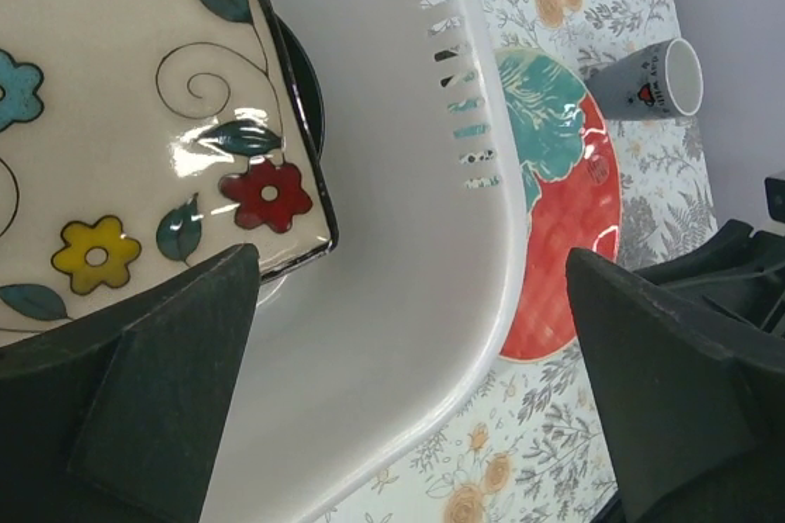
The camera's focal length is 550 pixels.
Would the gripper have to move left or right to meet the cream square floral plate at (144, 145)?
The cream square floral plate at (144, 145)? left.
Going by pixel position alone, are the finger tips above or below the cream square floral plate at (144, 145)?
In the picture, the finger tips are below the cream square floral plate at (144, 145).
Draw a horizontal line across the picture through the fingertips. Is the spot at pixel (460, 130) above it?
Yes.
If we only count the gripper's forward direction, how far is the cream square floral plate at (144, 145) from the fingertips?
Roughly 3.8 in.
